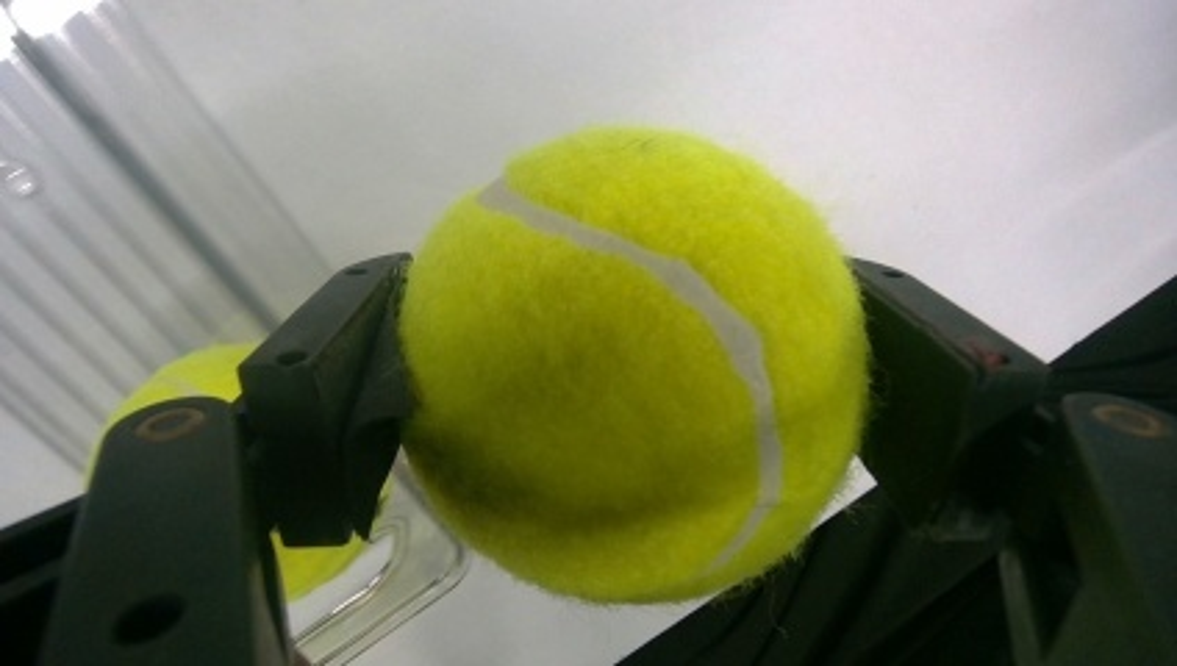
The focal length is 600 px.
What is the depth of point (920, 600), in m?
0.32
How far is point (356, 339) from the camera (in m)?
0.08
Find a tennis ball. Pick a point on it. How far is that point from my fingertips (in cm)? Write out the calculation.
Where the fingertips would meet: at (615, 307), depth ≈ 10.8 cm
Tennis ball: at (634, 337), depth ≈ 7.4 cm
Forward = object depth − fingertip depth = 7.4 − 10.8 = -3.4 cm
Right of the fingertips ≈ 0.1 cm
Down from the fingertips ≈ 0.5 cm
Distance = √(forward² + right² + down²) = √((-3.4)² + 0.1² + 0.5²) = 3.4 cm
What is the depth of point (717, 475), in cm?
7.6
